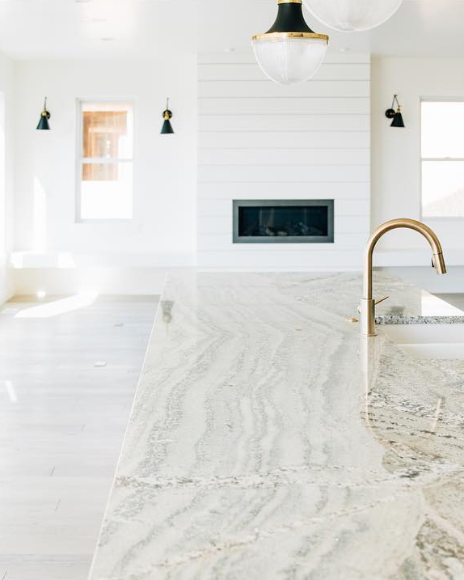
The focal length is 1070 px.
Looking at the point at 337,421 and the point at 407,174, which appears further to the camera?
the point at 407,174

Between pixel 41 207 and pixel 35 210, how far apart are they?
0.07 meters

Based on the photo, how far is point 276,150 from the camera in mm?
11401

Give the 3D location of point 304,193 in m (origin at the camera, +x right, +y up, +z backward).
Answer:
(0.77, 1.01, -11.43)

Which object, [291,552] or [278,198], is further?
[278,198]

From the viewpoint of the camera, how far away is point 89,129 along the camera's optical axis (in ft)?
40.2

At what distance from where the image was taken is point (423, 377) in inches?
90.8

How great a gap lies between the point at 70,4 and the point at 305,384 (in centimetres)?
651

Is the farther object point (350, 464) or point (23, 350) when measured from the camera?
point (23, 350)

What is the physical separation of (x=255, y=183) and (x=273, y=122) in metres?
0.65

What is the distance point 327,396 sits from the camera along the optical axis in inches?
83.0

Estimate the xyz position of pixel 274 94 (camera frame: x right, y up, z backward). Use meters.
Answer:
(0.45, 2.02, -11.35)

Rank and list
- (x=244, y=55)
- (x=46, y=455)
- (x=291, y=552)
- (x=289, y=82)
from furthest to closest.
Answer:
(x=244, y=55) → (x=46, y=455) → (x=289, y=82) → (x=291, y=552)

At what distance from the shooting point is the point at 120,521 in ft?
4.32

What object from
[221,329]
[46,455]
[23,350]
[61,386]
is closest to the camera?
[221,329]

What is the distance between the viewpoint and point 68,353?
8.23m

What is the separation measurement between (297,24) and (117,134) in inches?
339

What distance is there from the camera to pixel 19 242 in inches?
479

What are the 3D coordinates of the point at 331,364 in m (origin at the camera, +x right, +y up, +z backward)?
(0.23, -0.17, -2.51)

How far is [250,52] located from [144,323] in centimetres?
305

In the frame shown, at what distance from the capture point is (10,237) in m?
12.0

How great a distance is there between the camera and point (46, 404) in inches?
252

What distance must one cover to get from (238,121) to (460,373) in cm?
923
